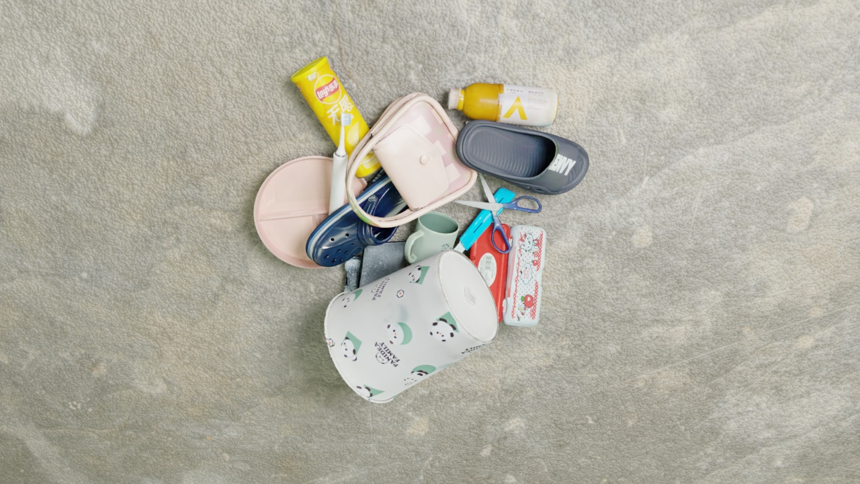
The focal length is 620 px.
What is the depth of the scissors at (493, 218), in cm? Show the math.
Opposite edges: (456, 202), (540, 202)
True span parallel to the image plane ≈ 16.0 cm
Span in the image = 540 − 456 = 84 px
Distance from the camera = focal length × true span ÷ span in the image = 620 × 16.0 ÷ 84 = 118.1 cm
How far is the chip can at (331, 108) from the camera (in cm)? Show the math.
Opposite edges: (306, 64), (373, 172)
True span parallel to the image plane ≈ 22.5 cm
Span in the image = √((373 − 306)² + (172 − 64)²) = 127 px
Distance from the camera = focal length × true span ÷ span in the image = 620 × 22.5 ÷ 127 = 109.8 cm
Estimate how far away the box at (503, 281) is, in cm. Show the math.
Opposite edges: (504, 224), (505, 324)
True span parallel to the image plane ≈ 19.7 cm
Span in the image = √((505 − 504)² + (324 − 224)²) = 100 px
Distance from the camera = focal length × true span ÷ span in the image = 620 × 19.7 ÷ 100 = 122.1 cm
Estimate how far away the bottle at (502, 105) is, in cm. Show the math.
Opposite edges: (448, 98), (557, 109)
True span parallel to the image plane ≈ 19.3 cm
Span in the image = √((557 − 448)² + (109 − 98)²) = 110 px
Distance from the camera = focal length × true span ÷ span in the image = 620 × 19.3 ÷ 110 = 108.8 cm
